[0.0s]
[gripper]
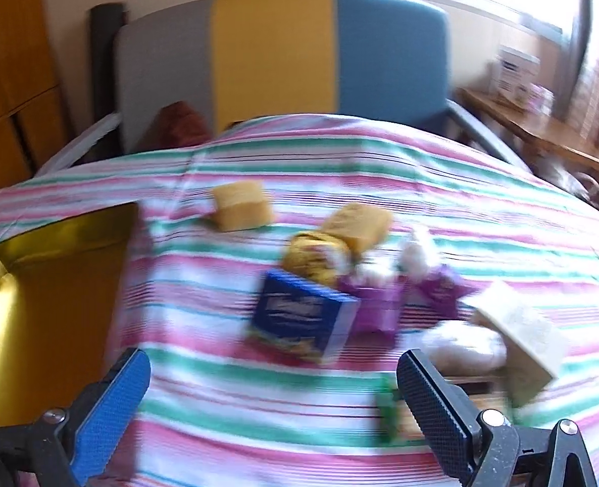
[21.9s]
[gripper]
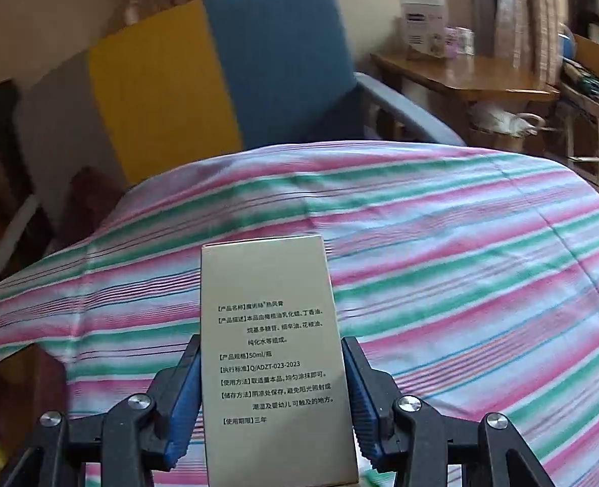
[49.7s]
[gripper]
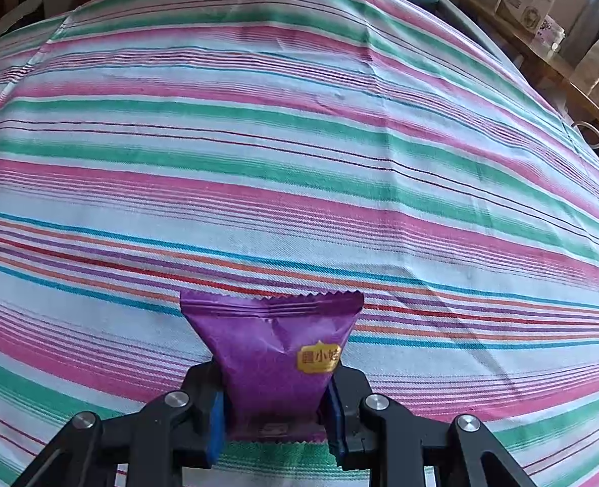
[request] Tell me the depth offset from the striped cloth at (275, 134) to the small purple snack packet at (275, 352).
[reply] -91 mm.
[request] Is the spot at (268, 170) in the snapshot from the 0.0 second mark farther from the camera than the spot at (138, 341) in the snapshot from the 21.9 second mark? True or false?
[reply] True.
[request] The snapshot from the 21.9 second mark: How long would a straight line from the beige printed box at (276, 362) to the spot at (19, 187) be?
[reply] 1280 mm.
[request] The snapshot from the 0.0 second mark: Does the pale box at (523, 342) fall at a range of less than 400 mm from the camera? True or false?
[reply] True.
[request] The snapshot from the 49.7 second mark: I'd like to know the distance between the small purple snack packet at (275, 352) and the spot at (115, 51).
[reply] 282 mm.
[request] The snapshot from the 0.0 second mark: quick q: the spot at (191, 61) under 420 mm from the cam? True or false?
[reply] False.
